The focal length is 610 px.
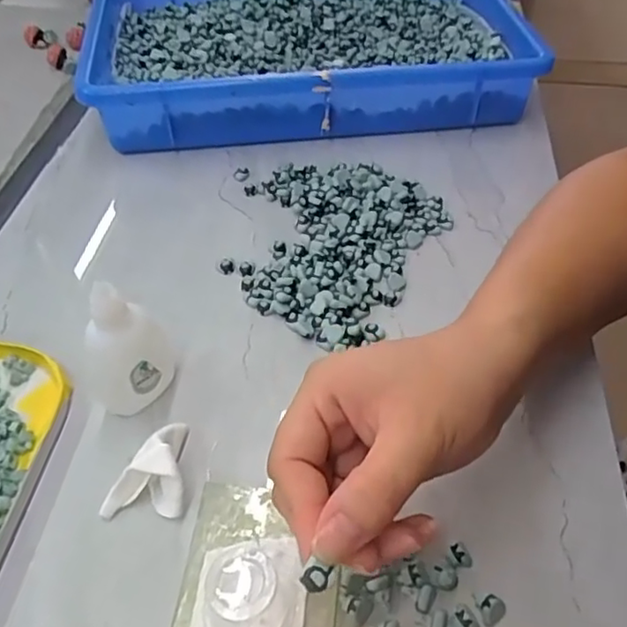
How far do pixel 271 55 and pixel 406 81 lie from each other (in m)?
0.157

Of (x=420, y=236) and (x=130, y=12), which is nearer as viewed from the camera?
(x=420, y=236)

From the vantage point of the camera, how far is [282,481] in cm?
22.0

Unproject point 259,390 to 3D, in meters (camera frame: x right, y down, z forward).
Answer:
(-0.030, 0.043, 0.347)

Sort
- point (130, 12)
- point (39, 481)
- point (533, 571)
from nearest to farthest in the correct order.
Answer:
point (533, 571), point (39, 481), point (130, 12)

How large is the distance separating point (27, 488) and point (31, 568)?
3.9 centimetres

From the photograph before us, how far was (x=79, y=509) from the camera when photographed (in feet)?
0.984

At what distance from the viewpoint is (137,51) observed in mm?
542

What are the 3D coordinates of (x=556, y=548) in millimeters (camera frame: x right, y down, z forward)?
(116, 112, 285)

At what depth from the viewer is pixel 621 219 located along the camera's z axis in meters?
0.320

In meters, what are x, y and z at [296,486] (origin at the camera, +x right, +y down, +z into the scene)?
(-0.006, 0.062, 0.219)

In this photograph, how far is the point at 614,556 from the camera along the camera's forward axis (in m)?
0.277

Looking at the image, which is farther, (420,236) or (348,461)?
(420,236)

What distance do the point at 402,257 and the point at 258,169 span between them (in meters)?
0.142

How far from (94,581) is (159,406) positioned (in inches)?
3.66

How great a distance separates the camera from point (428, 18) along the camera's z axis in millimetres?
605

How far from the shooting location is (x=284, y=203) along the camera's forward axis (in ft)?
1.466

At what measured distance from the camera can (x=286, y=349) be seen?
0.363 meters

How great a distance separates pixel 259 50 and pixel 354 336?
1.083ft

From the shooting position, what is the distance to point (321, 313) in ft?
1.215

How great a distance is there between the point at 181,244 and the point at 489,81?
27.2 centimetres

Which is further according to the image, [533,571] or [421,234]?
[421,234]

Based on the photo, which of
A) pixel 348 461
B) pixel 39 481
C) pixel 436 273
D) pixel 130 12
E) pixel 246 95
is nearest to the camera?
pixel 348 461
